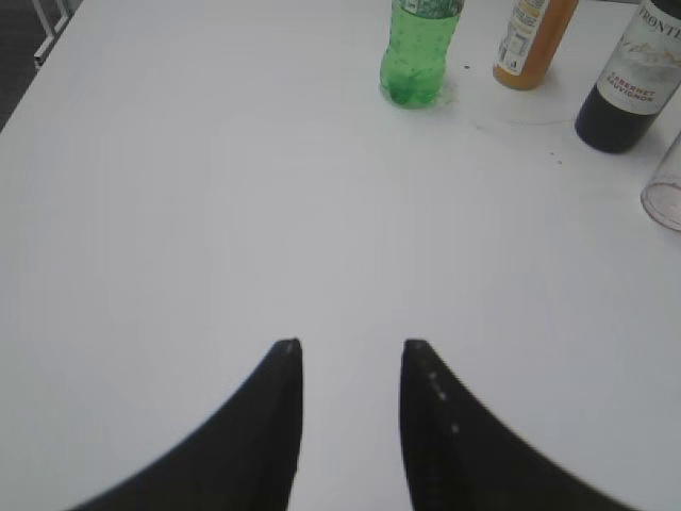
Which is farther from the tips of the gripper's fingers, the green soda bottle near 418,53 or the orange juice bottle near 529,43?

the orange juice bottle

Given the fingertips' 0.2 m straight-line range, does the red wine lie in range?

no

